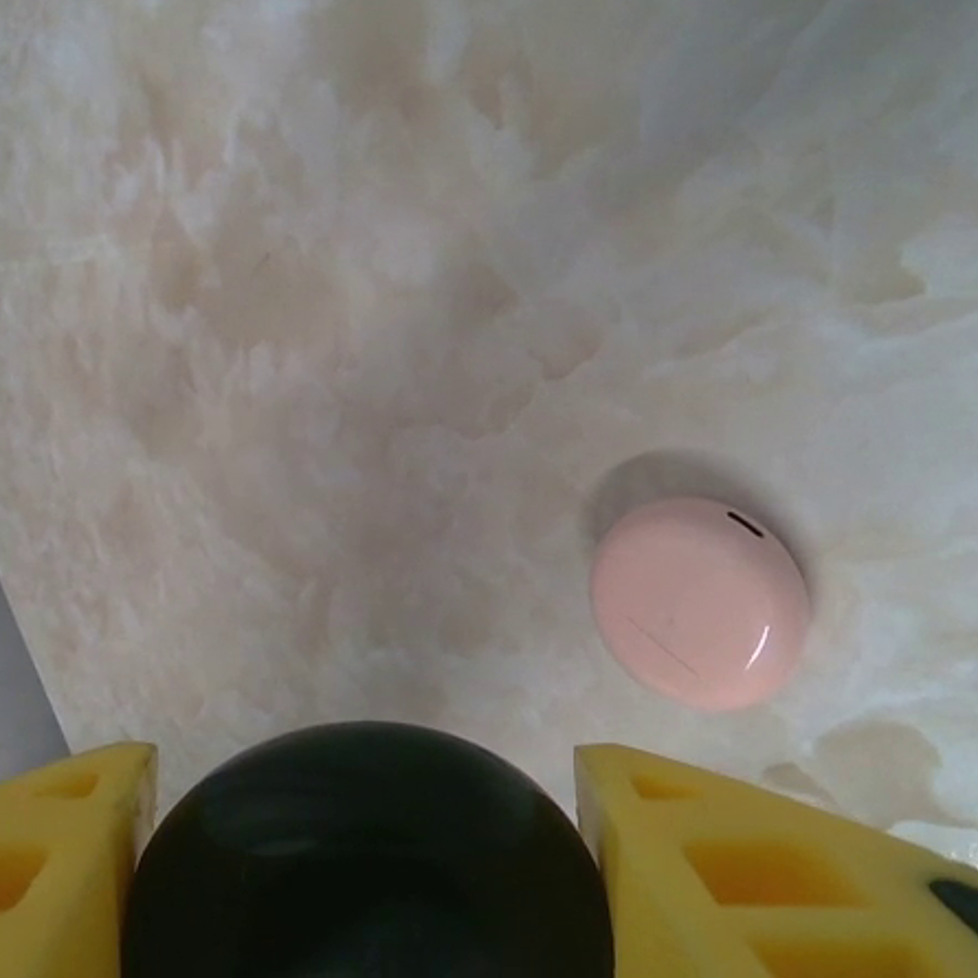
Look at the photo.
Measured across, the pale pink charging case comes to 4.8 centimeters.
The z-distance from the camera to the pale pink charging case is 18.8 centimeters.
